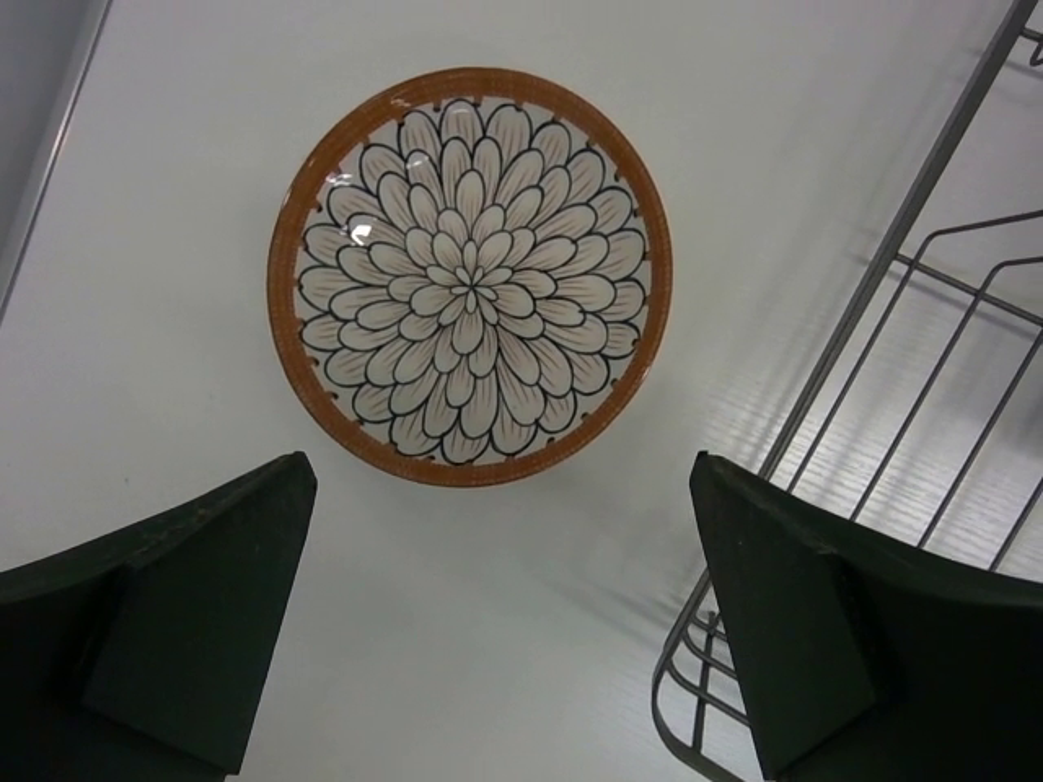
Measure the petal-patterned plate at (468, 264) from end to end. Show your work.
Physical size: about 20.3 cm
Opposite edges: (470, 69), (470, 484)
Size in pixels = 484 - 69 = 415 px
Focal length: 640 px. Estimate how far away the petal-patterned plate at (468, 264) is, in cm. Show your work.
Distance = focal length * physical size / size in pixels = 640 * 20.3 / 415 = 31.3 cm
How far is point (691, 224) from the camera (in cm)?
32.2
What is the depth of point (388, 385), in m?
0.342
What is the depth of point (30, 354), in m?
0.399
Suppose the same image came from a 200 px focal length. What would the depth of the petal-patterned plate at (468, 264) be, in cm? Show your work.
Distance = focal length * physical size / size in pixels = 200 * 20.3 / 415 = 9.8 cm
